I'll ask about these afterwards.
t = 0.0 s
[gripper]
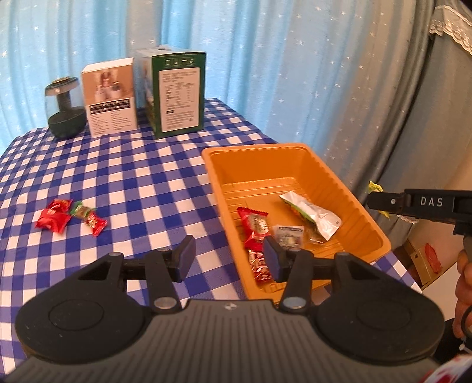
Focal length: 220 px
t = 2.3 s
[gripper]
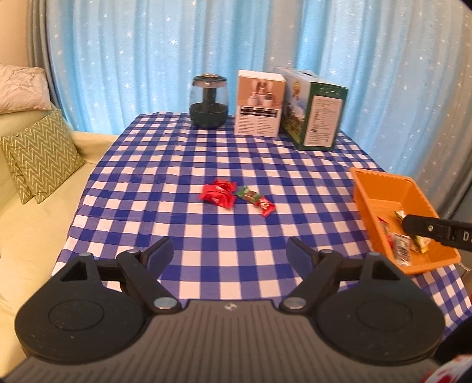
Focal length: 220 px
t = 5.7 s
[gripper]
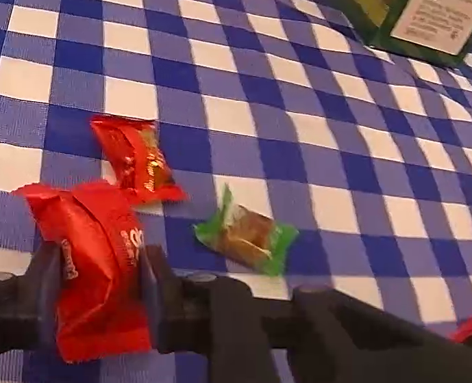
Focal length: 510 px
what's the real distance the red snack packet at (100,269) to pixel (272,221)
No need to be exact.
4 inches or so.

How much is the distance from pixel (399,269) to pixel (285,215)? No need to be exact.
Just about 3 inches.

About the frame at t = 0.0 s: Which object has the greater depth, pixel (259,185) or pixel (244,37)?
Probably pixel (244,37).

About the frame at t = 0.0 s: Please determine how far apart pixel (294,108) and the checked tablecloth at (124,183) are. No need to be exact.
Just about 30 inches.

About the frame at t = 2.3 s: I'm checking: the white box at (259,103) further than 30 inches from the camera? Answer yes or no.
No.

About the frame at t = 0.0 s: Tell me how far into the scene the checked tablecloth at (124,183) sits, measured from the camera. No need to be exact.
Estimated at 15 inches.

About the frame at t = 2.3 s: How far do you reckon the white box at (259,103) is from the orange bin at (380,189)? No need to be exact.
Somewhere around 16 inches.

